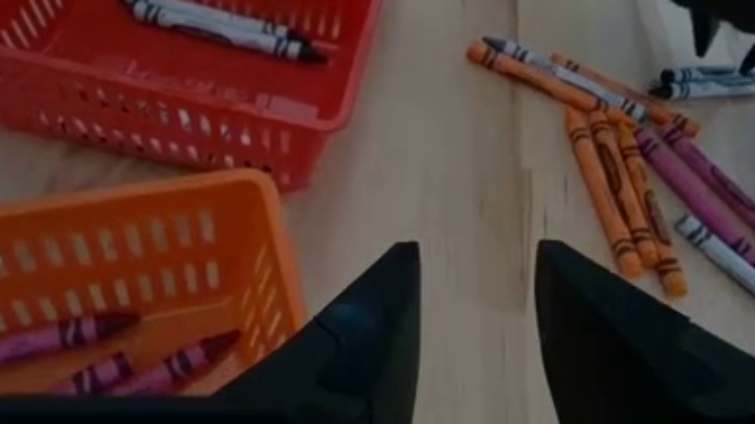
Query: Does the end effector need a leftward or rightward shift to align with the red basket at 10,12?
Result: To line up with the red basket at 10,12, the gripper must shift left.
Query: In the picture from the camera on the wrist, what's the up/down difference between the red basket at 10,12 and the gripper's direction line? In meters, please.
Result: To bring the jaws onto the red basket at 10,12 vertically in the wrist view, the gripper should travel 0.023 m up.
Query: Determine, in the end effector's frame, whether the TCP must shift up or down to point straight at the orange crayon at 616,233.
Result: In the tool frame, the vertical direction toward the orange crayon at 616,233 is down.
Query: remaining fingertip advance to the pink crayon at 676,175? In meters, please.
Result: The fingertips would draw even with the pink crayon at 676,175 after a forward move of 0.179 m.
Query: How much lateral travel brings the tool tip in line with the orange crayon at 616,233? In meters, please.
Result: Measured sideways from the fingers, the position of the orange crayon at 616,233 is 0.074 m to the right.
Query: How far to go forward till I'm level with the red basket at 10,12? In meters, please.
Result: Along the gripper's pointing direction, the red basket at 10,12 lies ahead of the fingertips by 0.155 m.
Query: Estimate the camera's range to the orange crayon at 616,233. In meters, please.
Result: The camera sees the orange crayon at 616,233 at a depth of 0.265 m.
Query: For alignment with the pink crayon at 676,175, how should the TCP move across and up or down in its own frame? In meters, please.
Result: The sideways and vertical offset from the gripper's axis to the pink crayon at 676,175 is 0.112 m to the right and 0.055 m down.
